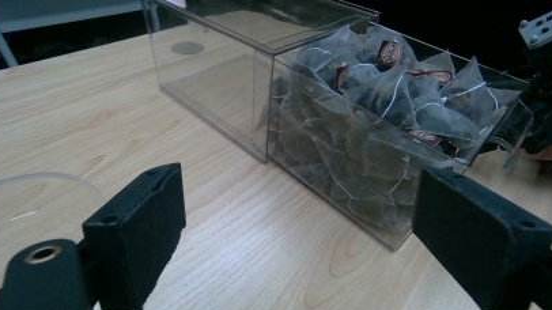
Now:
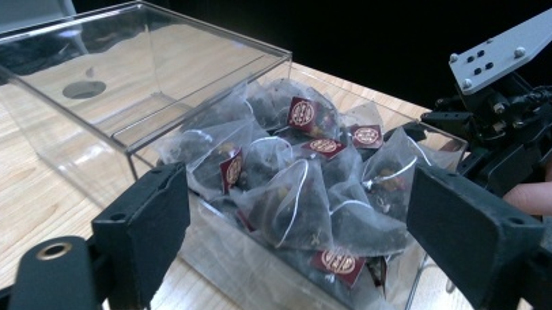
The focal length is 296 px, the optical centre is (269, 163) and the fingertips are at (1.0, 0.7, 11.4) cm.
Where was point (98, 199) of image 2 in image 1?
[209, 119]
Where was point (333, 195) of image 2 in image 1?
[416, 102]
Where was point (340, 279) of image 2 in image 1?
[424, 142]
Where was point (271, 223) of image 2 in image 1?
[375, 104]
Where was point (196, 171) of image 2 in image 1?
[318, 72]
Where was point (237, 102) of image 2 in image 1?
[341, 39]
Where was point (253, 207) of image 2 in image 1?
[360, 96]
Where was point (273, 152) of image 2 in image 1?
[369, 75]
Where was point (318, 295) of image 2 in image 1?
[408, 149]
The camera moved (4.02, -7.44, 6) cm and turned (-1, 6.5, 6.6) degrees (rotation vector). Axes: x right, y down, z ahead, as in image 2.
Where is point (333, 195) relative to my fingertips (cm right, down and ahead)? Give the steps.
Same point in image 1: (416, 102)
Lens distortion: small
Corrected for the turn = (416, 102) rotated by (1, -6.5, -6.6) degrees = (369, 86)
Parallax in y = 86 - 195 = -109 px
Pixels from centre = 86 - 163 = -77 px
Depth = (focal length * move down - pixels from centre * move ahead) / parallax = (296 * (-7.44) - (-77) * 6) / (-109) = (-2202.24 - (-462)) / (-109) = -1740.24 / (-109) = 16.0 cm
Right of the camera = (x - centre x) * depth / focal length = (333 - 269) * 16.0 / 296 = 3.5 cm
Down from the camera = (y - centre y) * depth / focal length = (195 - 163) * 16.0 / 296 = 1.7 cm
From the fingertips = (right, down, depth) - fingertips = (3.5, 1.7, 16.0) - (1.0, 0.7, 11.4) = (2.5, 1.0, 4.6) cm
Would closing now pinch that exact spot? no
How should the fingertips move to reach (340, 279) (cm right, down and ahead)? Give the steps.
Same point in image 1: (424, 142)
Lens distortion: small
Corrected for the turn = (424, 142) rotated by (1, -6.5, -6.6) degrees = (380, 123)
Parallax in y = 123 - 279 = -156 px
Pixels from centre = 123 - 163 = -40 px
Depth = (focal length * move down - pixels from centre * move ahead) / parallax = (296 * (-7.44) - (-40) * 6) / (-156) = (-2202.24 - (-240)) / (-156) = -1962.24 / (-156) = 12.6 cm
Right of the camera = (x - centre x) * depth / focal length = (340 - 269) * 12.6 / 296 = 3.0 cm
Down from the camera = (y - centre y) * depth / focal length = (279 - 163) * 12.6 / 296 = 4.9 cm
From the fingertips = (right, down, depth) - fingertips = (3.0, 4.9, 12.6) - (1.0, 0.7, 11.4) = (2.0, 4.2, 1.2) cm
Would closing now pinch that exact spot? no
